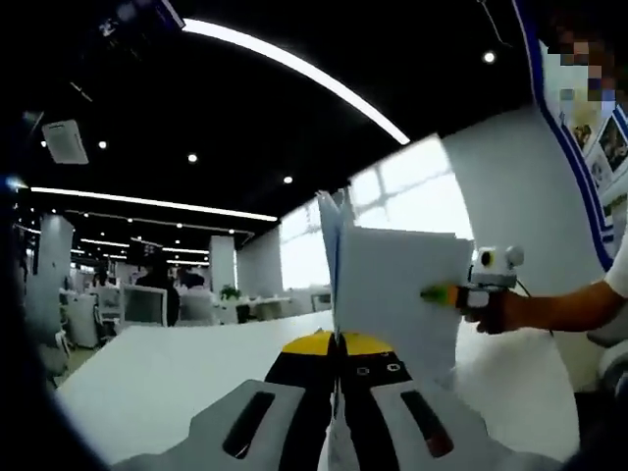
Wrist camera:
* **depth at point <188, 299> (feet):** 6.0
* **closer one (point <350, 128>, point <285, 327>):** point <285, 327>
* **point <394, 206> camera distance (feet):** 9.5
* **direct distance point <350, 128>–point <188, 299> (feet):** 10.2
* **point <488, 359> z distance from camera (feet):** 0.7
